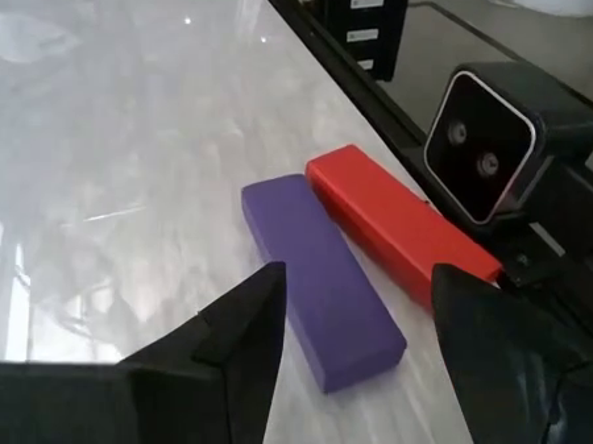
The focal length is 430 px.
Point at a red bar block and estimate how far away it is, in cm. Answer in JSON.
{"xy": [411, 240], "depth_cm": 13.8}
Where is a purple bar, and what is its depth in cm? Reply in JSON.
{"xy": [352, 343], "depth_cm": 11.3}
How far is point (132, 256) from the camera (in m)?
0.150
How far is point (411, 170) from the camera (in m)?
0.189
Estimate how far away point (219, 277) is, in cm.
14.5
